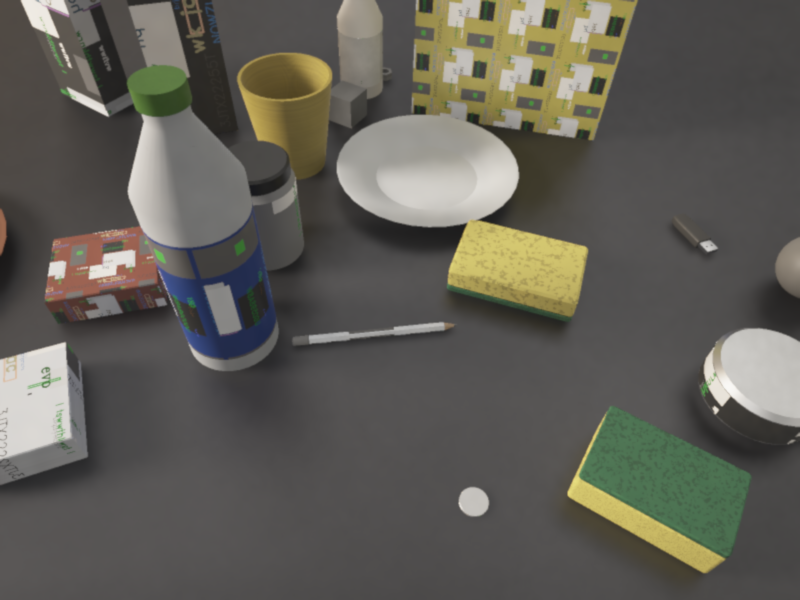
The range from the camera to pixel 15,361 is 43 cm.
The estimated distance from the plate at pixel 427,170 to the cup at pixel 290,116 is 15 cm.
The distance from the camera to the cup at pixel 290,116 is 55 cm.
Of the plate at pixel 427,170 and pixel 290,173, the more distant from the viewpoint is the plate at pixel 427,170.
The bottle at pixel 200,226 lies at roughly 35 cm from the camera.
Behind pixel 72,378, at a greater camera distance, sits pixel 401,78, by 32 cm.
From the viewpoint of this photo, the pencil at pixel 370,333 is 48 cm away.
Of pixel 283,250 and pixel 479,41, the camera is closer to pixel 283,250.
